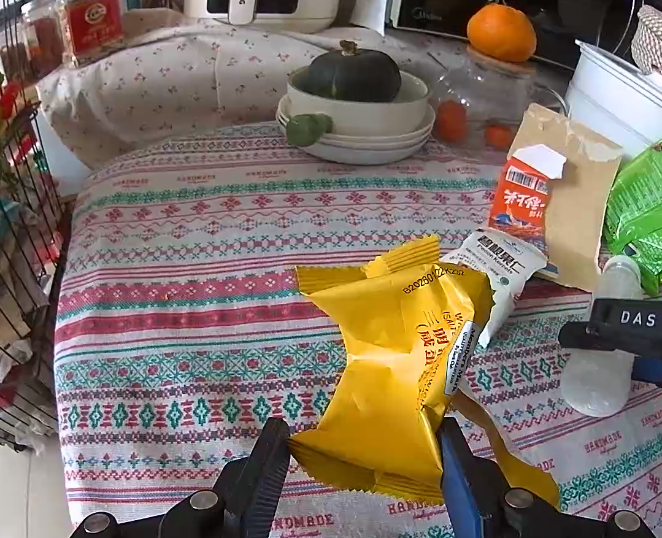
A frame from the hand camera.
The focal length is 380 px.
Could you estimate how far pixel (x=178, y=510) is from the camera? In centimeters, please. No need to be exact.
Looks like 7 cm.
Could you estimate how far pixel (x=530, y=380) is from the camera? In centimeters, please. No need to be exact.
Looks like 22 cm.
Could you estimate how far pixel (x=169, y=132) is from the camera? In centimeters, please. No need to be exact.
Looks like 46 cm.
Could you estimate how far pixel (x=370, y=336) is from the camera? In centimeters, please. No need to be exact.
Looks like 11 cm.
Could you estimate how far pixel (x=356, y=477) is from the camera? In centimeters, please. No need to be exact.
Looks like 10 cm.
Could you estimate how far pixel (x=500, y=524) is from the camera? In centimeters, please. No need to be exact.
Looks like 6 cm.
